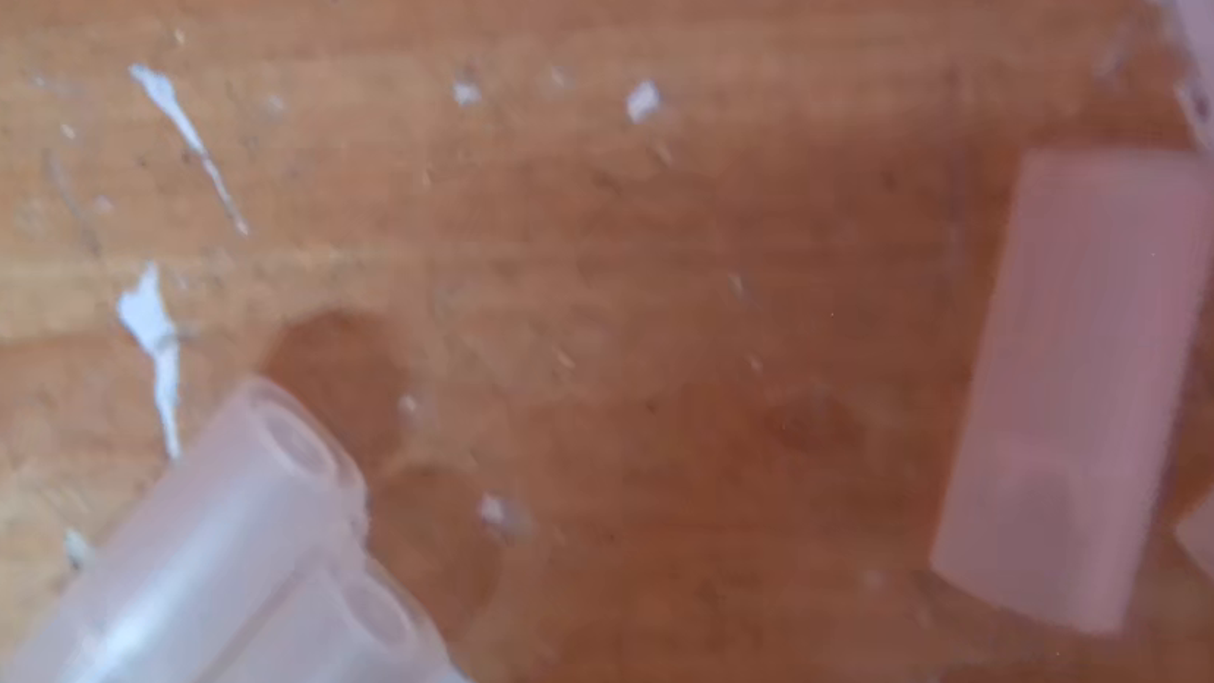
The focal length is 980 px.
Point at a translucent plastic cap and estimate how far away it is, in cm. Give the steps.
Position in the image: (251, 507)
Endpoints: (113, 533), (229, 649)
Span in the image = √((229 - 113)² + (649 - 533)²) = 164 px
Physical span ≈ 1.5 cm
Depth = focal length × physical span / span in the image = 980 × 1.5 / 164 = 9.0 cm
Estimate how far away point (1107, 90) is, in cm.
9.0
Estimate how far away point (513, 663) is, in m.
0.10
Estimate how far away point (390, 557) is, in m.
0.10
